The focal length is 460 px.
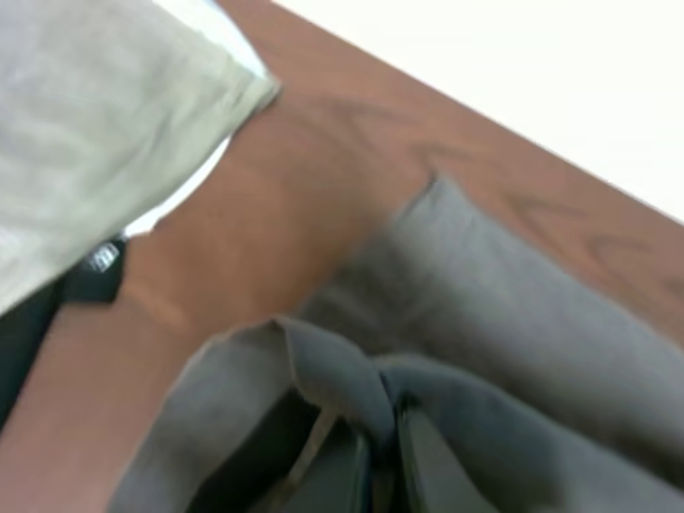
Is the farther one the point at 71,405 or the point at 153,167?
the point at 153,167

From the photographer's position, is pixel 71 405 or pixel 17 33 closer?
pixel 71 405

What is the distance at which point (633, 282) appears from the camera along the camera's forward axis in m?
0.448

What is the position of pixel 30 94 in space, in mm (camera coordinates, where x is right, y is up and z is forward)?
(-201, 105, 317)

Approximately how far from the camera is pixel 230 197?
0.371 metres

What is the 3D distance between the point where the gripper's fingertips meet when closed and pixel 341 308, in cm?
25.9

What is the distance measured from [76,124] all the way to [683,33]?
0.479 meters

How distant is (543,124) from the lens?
489 mm

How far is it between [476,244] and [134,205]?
0.279m

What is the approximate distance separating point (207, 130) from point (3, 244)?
157 millimetres

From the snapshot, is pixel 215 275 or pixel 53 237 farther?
pixel 215 275

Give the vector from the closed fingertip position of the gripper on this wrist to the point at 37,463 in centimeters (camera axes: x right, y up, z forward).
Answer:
(-17.3, -7.9, 17.2)

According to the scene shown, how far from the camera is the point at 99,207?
30.8 cm

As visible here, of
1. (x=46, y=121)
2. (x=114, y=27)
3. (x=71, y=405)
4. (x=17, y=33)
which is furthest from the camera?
(x=114, y=27)

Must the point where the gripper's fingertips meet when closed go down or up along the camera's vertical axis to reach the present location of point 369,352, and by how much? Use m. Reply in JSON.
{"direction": "down", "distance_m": 0.037}

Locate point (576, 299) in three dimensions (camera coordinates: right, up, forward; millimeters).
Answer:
(222, -41, 418)

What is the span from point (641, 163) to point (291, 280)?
16.00 inches

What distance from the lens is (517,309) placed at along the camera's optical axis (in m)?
0.395

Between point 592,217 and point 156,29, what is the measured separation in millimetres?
448

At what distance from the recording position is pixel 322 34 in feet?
1.589

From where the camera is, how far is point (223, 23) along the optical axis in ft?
1.384

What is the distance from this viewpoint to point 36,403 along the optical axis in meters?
0.279

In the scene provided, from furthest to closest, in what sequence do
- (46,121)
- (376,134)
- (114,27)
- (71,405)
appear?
(376,134), (114,27), (46,121), (71,405)

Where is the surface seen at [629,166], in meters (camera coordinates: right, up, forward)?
(0.321, 0.101, 0.488)

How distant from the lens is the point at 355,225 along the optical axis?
0.390 metres

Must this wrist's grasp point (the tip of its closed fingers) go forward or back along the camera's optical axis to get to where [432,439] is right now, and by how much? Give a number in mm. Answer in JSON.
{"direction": "back", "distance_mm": 24}

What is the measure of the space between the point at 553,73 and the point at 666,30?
0.098 metres
